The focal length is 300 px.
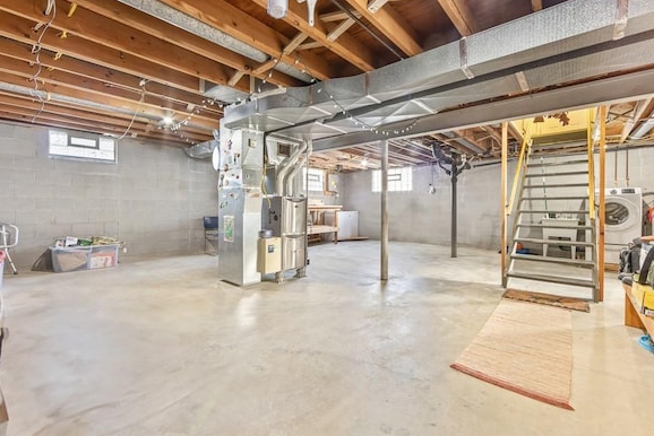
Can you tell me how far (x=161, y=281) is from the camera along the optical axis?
14.1 ft

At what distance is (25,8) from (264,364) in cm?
287

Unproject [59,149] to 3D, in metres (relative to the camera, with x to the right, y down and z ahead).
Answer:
(-4.66, -1.20, 5.37)

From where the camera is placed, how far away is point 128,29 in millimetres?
2484

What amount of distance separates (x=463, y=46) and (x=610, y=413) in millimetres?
2322

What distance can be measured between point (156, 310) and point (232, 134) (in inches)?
92.0

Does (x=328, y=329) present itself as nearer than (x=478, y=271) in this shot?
Yes

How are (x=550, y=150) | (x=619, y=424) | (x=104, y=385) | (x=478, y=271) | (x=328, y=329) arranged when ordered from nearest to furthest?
(x=619, y=424)
(x=104, y=385)
(x=328, y=329)
(x=478, y=271)
(x=550, y=150)

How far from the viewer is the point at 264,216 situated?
4.54 m

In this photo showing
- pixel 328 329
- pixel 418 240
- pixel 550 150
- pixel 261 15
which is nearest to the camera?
pixel 261 15

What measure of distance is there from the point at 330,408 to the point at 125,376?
1.32m

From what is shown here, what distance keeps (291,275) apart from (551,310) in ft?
10.9

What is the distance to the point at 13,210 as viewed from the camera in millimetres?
5003

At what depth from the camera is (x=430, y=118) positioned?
3.95 m

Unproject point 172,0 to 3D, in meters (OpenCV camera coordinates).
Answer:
(-0.93, -1.32, 1.84)

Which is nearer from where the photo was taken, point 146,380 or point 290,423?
point 290,423

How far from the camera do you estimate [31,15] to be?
207 cm

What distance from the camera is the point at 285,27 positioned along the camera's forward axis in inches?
93.8

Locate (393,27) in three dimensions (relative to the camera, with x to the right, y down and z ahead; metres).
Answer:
(0.47, -1.35, 2.13)

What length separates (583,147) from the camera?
19.8 feet

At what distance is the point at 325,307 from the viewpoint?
3254 mm

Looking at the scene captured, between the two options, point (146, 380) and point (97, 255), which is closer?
point (146, 380)

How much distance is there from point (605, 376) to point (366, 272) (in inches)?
128
